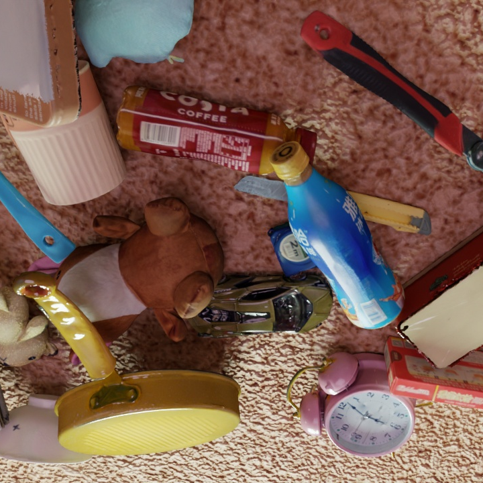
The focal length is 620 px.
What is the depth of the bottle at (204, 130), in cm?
55.9
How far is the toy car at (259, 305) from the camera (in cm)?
65.9
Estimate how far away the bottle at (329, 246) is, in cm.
57.9
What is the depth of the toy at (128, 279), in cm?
60.4
